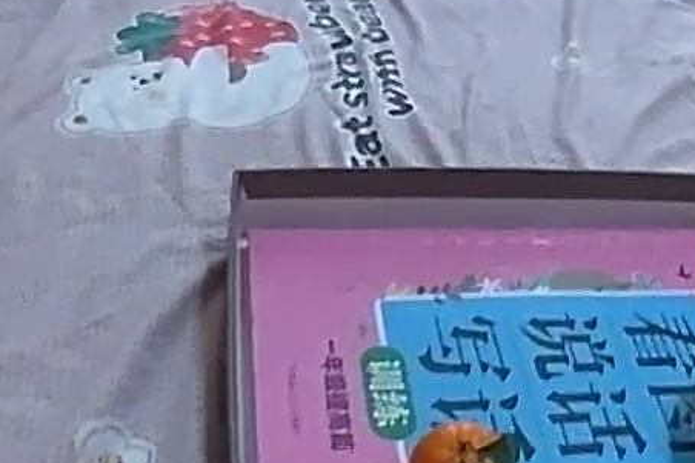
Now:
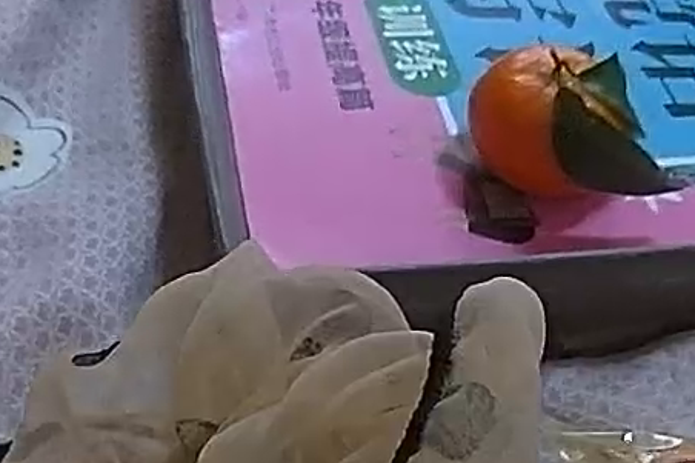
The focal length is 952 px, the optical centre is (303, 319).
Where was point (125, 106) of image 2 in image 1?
[190, 439]
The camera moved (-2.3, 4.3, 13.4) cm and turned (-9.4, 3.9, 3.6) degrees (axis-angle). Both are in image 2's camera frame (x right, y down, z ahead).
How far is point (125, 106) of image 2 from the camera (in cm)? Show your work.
Match in image 1: (190, 439)
Lens distortion: small
With the camera's turn undone = (190, 439) rotated by (9.4, -3.9, -3.6) degrees = (128, 292)
Shift in y = 292 - 106 = 186 px
Pixels from centre = 292 - 319 = -27 px
Depth = (focal length * move down - pixels from centre * move ahead) / shift = (952 * 4.3 - (-27) * 13.4) / 186 = (4093.6 - (-361.8)) / 186 = 4455.4 / 186 = 24.0 cm
